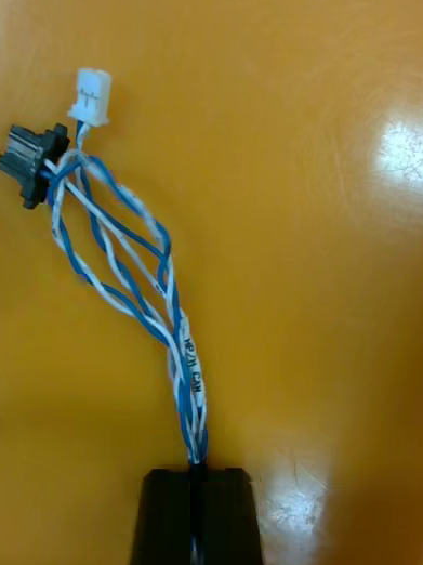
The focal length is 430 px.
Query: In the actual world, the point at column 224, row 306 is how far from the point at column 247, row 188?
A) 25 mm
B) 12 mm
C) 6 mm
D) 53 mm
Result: A)
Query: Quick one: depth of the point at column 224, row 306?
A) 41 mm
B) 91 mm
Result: B)
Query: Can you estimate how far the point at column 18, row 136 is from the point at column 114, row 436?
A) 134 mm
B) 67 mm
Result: B)
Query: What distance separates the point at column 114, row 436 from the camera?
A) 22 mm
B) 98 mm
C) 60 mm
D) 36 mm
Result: B)
